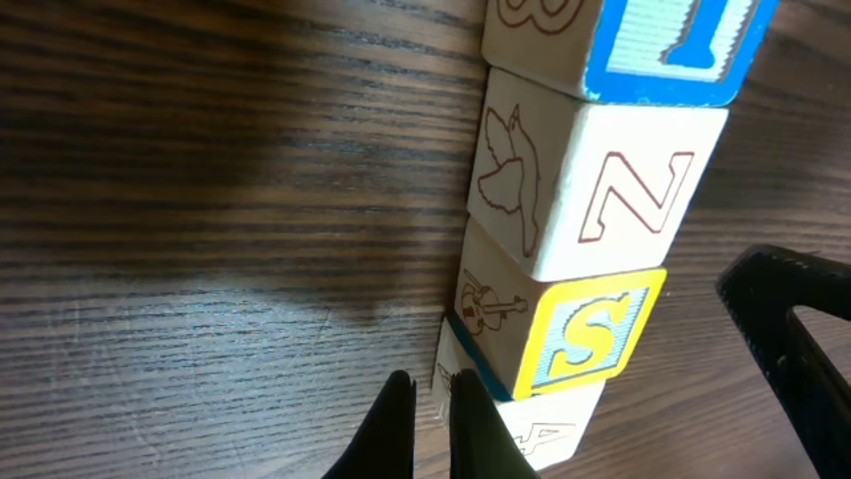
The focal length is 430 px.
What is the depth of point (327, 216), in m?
0.087
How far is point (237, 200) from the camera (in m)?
0.079
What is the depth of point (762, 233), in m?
0.145
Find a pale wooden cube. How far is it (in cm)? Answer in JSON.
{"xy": [589, 168], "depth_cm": 6.4}
